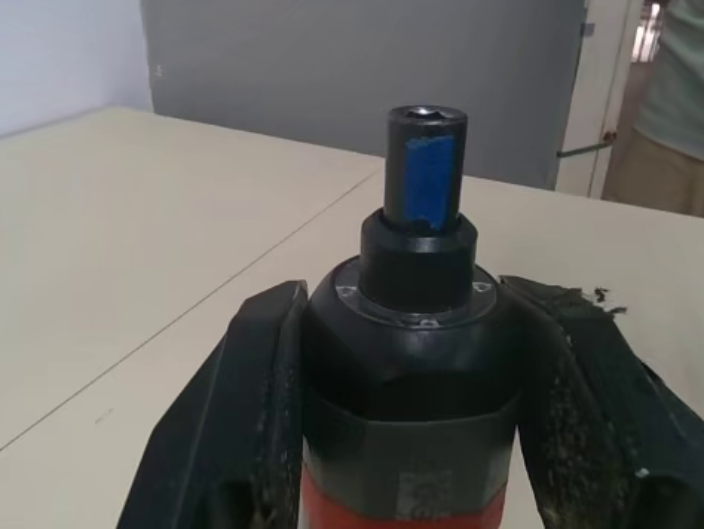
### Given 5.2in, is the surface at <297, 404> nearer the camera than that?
yes

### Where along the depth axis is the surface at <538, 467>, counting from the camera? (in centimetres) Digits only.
8.1

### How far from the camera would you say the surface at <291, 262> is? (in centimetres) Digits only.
39.0

